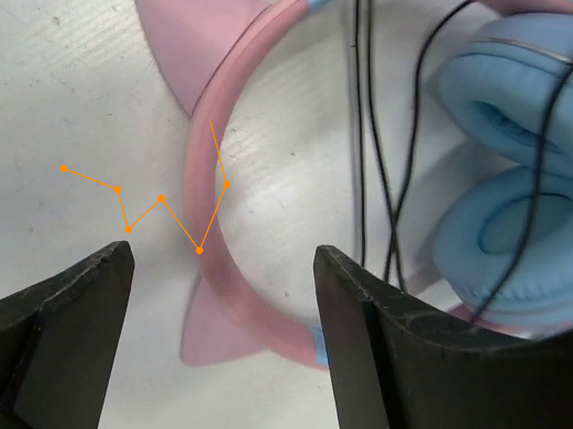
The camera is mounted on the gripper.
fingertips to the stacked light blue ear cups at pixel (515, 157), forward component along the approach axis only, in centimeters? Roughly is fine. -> 5
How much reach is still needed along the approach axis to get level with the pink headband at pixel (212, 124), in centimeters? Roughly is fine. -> 5
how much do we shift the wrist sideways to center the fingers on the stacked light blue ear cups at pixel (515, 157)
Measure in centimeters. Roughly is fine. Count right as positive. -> +13
